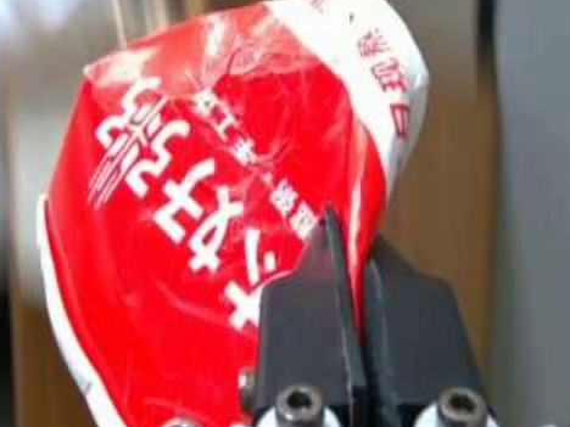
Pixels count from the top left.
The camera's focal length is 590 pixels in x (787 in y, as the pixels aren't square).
Could you work out the distance between the spot at pixel (471,3) and the spot at pixel (489,27) in cm? Digits only.
2.9

What's the distance to the spot at pixel (471,3) from the camera position in cm? Digits only.
63.1

distance camera the spot at pixel (489,27)
Give it in cm. Digits only.
61.9

Range to the spot at pixel (28,107) in cm? Digits only.
63.3

Is the spot at pixel (445,258) farther from the camera than the spot at pixel (24,166), or is it the other way around?
spot at pixel (24,166)

